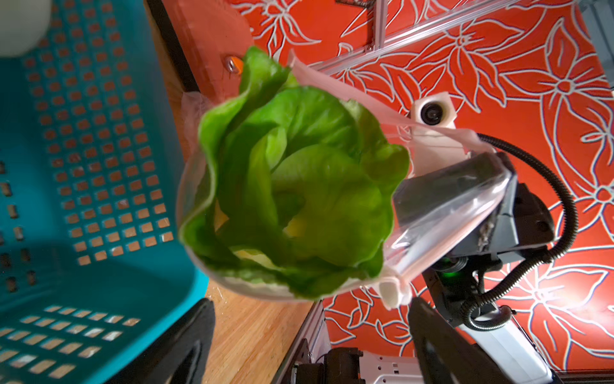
Query: Does the teal basket at column 101, row 276 lie on the left-hand or right-hand side of the gripper?
Result: Left
Query: How far in front of the end effector tip, along its axis, is the teal basket at column 101, row 276?
Result: 5.3cm
